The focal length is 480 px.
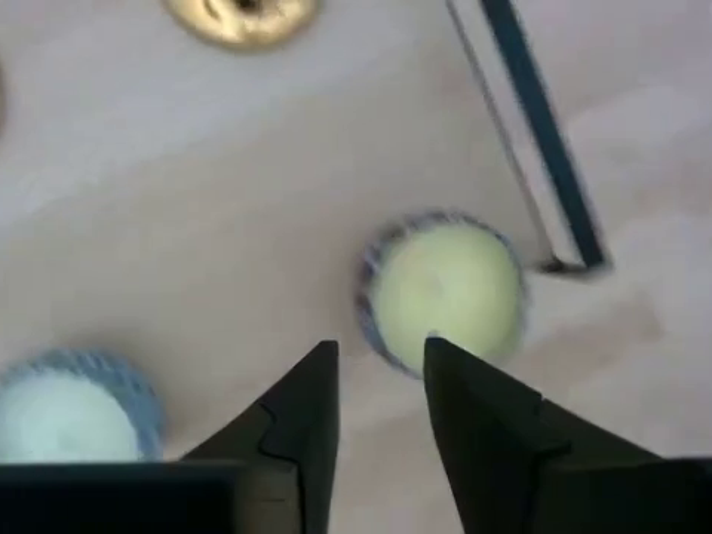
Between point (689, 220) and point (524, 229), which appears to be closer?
point (524, 229)

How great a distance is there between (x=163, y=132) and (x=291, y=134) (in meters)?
0.048

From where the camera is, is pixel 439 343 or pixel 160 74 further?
pixel 160 74

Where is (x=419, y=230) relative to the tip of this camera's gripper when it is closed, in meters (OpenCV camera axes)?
(0.016, -0.032, 0.054)

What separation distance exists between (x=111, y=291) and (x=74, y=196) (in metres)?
0.038

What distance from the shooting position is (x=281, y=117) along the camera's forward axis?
182 millimetres

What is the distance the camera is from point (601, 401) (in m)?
0.378

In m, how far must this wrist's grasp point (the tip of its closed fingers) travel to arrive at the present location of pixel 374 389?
0.250

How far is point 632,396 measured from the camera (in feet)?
1.251

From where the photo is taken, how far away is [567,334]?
36.9 centimetres

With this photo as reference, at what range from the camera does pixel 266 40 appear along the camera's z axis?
17.6cm

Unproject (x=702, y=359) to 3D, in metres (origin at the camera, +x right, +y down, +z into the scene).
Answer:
(0.272, 0.073, 0.388)

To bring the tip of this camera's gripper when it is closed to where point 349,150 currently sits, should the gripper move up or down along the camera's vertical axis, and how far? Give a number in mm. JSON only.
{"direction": "up", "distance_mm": 65}

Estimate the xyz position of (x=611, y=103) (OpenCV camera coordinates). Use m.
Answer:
(0.187, -0.120, 0.361)

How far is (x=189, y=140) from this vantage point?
178mm

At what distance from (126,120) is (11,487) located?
0.168 metres

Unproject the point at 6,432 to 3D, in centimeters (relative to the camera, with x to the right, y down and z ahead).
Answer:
(-11.2, 5.3, 14.6)

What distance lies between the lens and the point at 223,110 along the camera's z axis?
179 millimetres

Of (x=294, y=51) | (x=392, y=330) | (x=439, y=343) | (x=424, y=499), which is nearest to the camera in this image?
(x=439, y=343)

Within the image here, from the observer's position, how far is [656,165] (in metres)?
0.370

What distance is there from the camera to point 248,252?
18.4 centimetres

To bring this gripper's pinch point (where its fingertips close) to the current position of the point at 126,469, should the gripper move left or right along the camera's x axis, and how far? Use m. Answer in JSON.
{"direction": "left", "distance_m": 0.022}

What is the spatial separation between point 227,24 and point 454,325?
0.439 ft

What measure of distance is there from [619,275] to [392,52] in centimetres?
27.7

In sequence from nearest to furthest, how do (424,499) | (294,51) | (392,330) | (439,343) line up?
(439,343), (392,330), (294,51), (424,499)

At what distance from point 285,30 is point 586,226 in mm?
132
